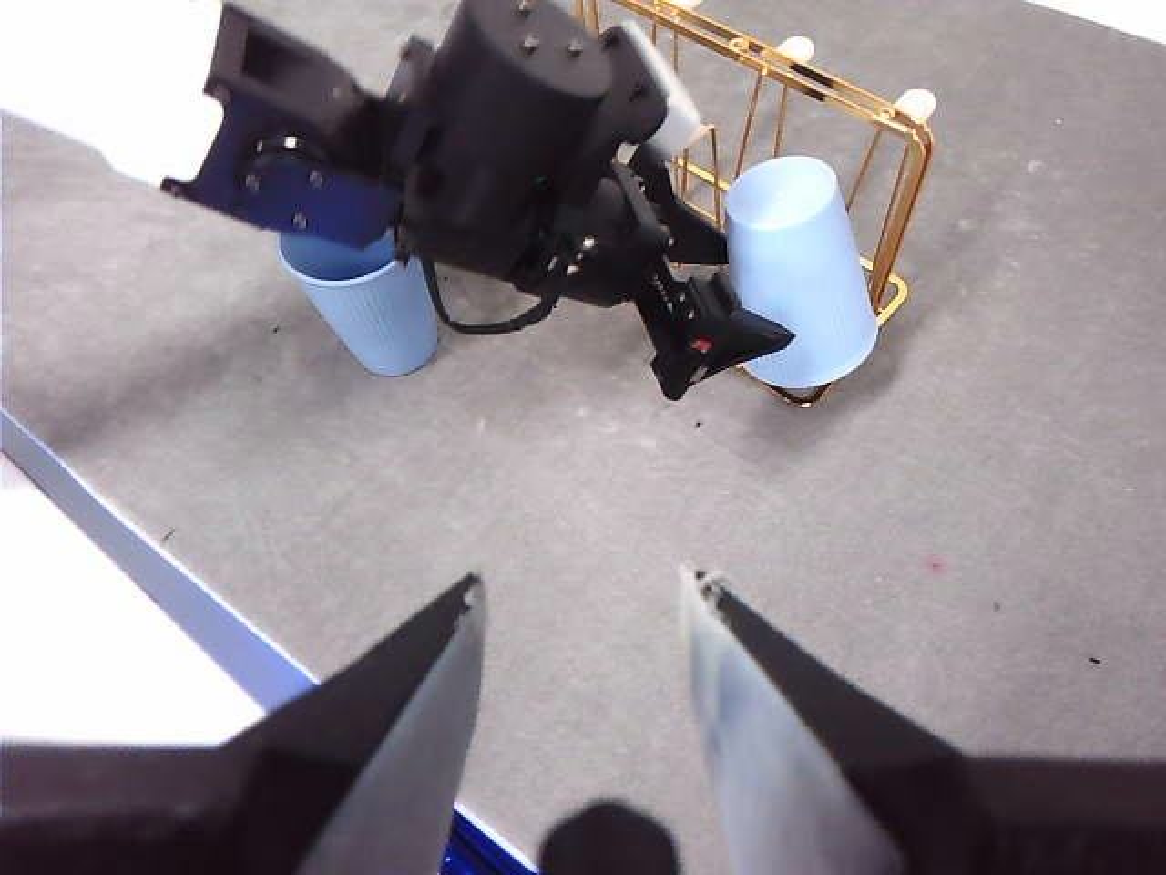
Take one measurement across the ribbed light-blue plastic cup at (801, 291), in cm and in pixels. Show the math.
True size ≈ 12.3 cm
Opposite edges: (778, 159), (818, 386)
Size in pixels = √((818 − 778)² + (386 − 159)²) = 230 px
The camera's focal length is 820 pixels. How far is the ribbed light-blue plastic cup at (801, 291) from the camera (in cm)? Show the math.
Distance = focal length × true size ÷ size in pixels = 820 × 12.3 ÷ 230 = 43.9 cm
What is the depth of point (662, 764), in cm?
42.0
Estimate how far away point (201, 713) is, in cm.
44.5
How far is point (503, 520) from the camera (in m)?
0.49
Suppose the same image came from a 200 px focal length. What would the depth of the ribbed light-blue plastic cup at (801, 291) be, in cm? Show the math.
Distance = focal length × true size ÷ size in pixels = 200 × 12.3 ÷ 230 = 10.7 cm
